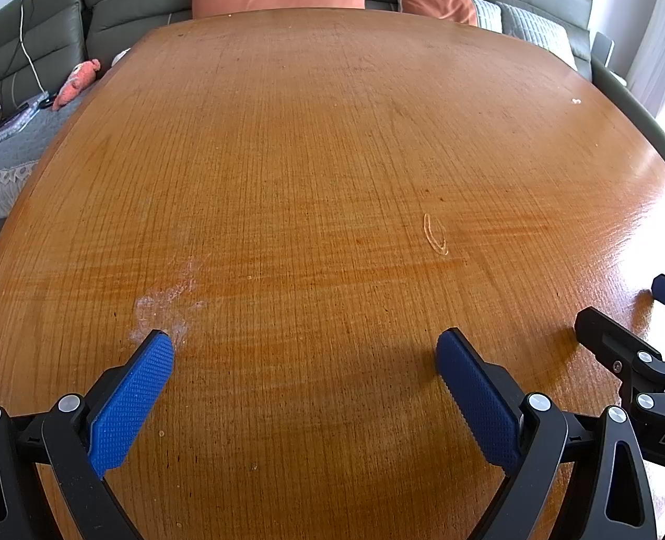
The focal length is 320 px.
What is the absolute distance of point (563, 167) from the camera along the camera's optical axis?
192mm

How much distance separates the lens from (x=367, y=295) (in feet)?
0.415

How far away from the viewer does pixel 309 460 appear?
0.093m

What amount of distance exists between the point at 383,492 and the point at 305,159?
159 mm

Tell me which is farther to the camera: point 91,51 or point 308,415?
point 91,51

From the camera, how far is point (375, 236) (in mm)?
142

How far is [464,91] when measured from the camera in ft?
0.774

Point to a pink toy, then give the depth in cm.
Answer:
[79, 80], 69.7 cm

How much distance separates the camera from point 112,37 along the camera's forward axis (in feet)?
2.332

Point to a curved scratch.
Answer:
[434,234]

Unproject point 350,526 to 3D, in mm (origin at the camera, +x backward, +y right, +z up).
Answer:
(-81, 8, -84)

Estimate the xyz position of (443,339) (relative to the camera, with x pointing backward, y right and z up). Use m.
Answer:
(-0.108, 0.039, -0.024)

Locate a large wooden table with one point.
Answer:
(331, 155)

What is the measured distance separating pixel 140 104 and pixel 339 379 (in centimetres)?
24.8

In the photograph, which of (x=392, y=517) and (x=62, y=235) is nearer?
(x=392, y=517)

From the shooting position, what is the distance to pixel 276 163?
0.164 metres

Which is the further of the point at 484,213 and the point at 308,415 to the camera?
the point at 484,213

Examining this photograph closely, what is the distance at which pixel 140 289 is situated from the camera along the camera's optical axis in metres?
0.119

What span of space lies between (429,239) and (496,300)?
41 millimetres
